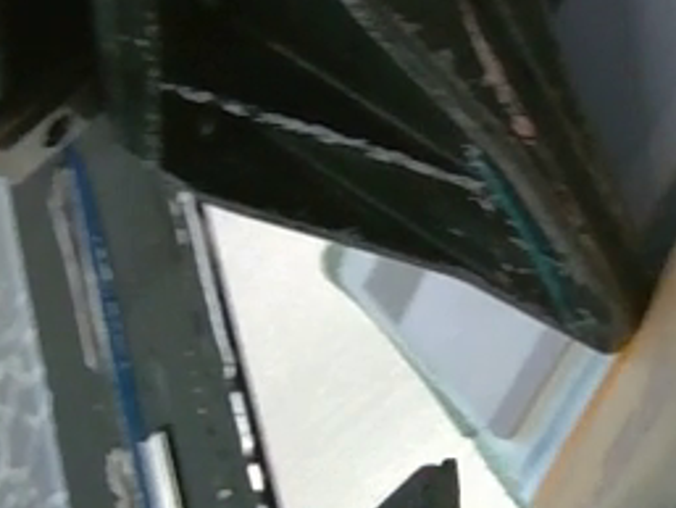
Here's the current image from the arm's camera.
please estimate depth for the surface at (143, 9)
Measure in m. 0.160 meters
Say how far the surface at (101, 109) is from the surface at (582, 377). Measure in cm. 8.8 centimeters
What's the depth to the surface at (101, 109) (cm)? 18.8 centimeters
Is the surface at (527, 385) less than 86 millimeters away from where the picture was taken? No
